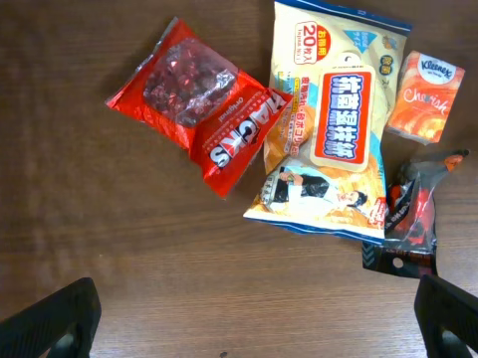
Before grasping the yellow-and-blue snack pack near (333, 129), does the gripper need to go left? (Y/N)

N

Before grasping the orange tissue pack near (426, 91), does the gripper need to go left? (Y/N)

N

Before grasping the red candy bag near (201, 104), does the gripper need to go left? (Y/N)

Y

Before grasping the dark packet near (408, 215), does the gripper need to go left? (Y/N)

N

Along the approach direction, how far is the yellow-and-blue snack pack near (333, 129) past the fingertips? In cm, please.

The yellow-and-blue snack pack near (333, 129) lies ahead of the gripper tips, along the gripper axis, by 21.1 cm.

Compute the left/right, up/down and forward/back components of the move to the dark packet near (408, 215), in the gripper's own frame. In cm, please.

The hand-frame displacement from the fingertips to the dark packet near (408, 215) is 13.7 cm right, 8.7 cm down and 18.1 cm forward.

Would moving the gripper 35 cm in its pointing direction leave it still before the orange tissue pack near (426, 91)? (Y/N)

N

